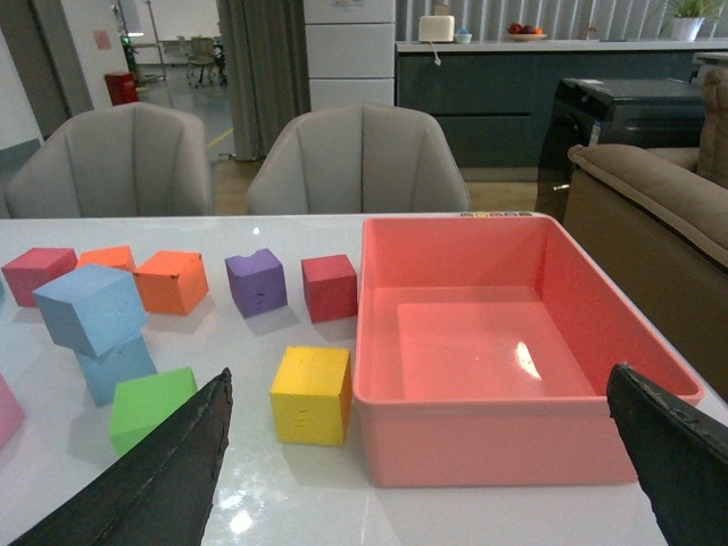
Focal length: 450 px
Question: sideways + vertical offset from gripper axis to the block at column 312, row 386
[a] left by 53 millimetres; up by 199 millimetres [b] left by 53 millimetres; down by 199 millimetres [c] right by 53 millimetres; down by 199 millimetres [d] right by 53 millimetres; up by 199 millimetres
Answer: [b]

